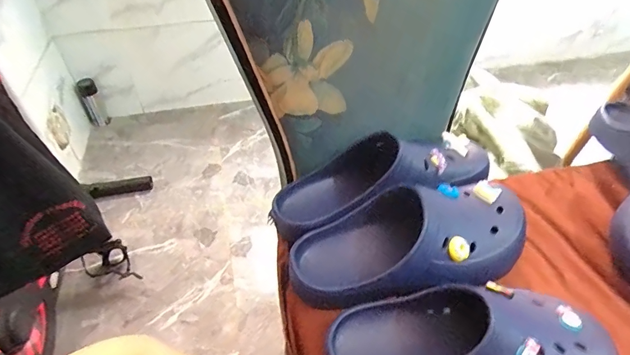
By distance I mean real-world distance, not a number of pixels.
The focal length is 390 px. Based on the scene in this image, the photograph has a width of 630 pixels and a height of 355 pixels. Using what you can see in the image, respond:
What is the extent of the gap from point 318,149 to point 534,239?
0.304 meters

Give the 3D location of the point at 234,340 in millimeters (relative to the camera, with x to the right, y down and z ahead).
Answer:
(-210, 426, 1031)

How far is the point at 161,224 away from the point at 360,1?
3.603 feet

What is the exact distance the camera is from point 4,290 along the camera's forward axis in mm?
593

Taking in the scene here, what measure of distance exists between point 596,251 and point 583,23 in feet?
6.690

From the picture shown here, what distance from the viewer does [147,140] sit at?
1.742 m

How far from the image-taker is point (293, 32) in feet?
1.411

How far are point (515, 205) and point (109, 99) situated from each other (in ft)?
5.946

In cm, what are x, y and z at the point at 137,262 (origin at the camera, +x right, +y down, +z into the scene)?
(-51.7, 24.8, 114.8)

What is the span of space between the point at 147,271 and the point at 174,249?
0.333ft

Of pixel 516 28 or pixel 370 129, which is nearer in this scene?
pixel 370 129

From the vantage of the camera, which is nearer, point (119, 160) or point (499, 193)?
point (499, 193)

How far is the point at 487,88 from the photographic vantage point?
1.113 meters

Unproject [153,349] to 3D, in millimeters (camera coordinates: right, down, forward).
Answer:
(-123, 130, 299)

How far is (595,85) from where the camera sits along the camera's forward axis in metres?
1.873

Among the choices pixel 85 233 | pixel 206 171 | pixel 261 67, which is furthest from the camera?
pixel 206 171

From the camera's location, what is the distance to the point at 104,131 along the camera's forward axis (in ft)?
5.256

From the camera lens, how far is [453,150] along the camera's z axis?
0.544m

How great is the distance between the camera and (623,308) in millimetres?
441

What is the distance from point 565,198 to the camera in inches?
21.85

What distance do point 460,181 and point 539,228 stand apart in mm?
126

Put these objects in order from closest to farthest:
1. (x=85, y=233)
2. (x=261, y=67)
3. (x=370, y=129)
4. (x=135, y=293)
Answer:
(x=261, y=67), (x=370, y=129), (x=85, y=233), (x=135, y=293)
